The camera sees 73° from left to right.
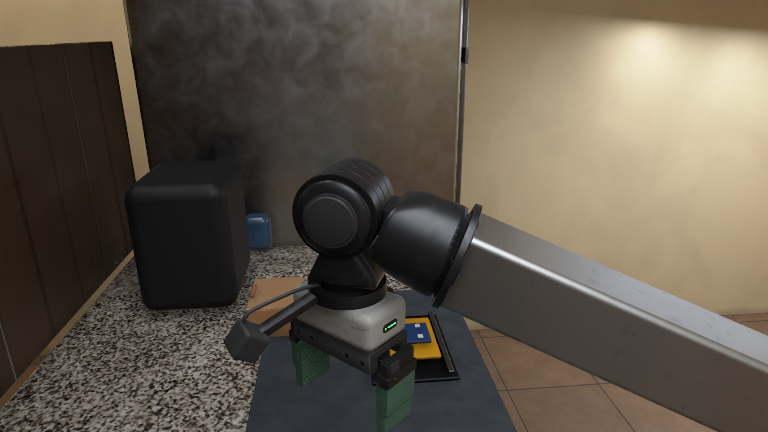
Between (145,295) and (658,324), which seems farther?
(145,295)

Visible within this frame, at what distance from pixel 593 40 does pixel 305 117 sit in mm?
1601

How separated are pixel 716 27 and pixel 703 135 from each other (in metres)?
0.495

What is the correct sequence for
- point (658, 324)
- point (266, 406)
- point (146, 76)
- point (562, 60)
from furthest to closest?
point (562, 60) > point (146, 76) > point (266, 406) > point (658, 324)

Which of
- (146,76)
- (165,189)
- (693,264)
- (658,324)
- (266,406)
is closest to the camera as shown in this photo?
(658,324)

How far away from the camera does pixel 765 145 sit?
8.496 ft

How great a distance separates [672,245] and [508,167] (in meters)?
1.015

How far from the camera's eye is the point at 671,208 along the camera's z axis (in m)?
2.655

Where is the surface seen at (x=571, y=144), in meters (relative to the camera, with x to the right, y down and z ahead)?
(0.891, -0.340, 2.488)

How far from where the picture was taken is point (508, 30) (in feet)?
7.493

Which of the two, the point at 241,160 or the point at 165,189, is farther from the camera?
the point at 241,160

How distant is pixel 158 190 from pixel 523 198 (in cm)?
190.1

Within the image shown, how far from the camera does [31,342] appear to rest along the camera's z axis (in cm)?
92.9

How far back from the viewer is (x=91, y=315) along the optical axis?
1.103 metres

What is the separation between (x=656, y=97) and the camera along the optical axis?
8.044ft

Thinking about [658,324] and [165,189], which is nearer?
[658,324]

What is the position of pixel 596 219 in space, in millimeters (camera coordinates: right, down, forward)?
(1069, 18, 2634)

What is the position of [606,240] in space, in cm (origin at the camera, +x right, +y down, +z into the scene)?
(113.9, 12.5, 268.0)

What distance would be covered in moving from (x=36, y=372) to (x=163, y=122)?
642mm

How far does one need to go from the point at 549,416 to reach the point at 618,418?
27.9 cm

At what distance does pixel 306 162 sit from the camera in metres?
1.376

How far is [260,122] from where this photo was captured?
1330mm

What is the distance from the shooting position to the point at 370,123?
1.359 meters
